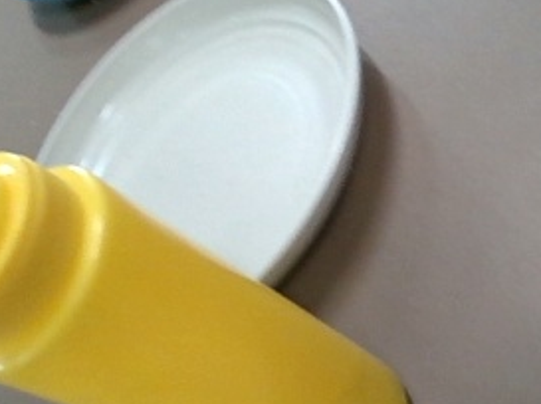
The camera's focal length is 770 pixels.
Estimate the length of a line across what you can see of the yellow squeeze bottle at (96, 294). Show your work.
Real span: about 4.5 cm
Edge pixels: (59, 403), (128, 201)
Span in pixels = sqrt((128 - 59)^2 + (403 - 201)^2) = 213 px
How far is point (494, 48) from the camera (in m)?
0.292
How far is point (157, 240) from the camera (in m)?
0.163
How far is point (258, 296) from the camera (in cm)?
19.2
